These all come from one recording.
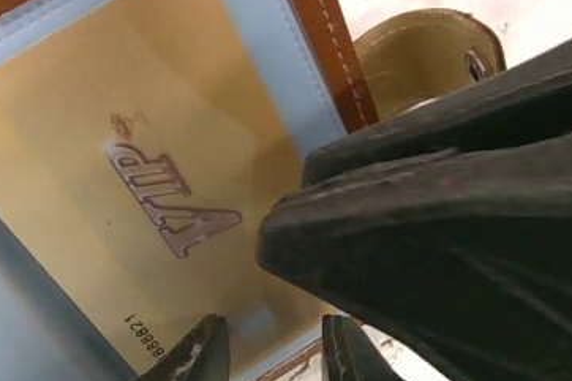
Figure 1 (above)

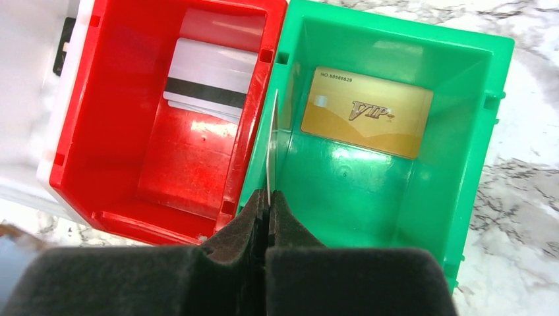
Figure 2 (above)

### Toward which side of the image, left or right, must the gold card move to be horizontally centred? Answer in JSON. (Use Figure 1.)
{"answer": "right"}

